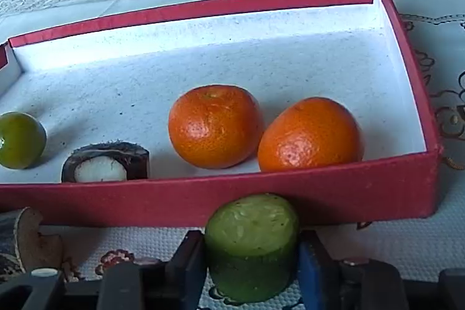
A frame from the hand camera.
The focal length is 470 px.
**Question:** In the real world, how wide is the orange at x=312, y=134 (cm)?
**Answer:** 3.8

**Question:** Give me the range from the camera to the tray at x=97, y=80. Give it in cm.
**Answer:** 33.3

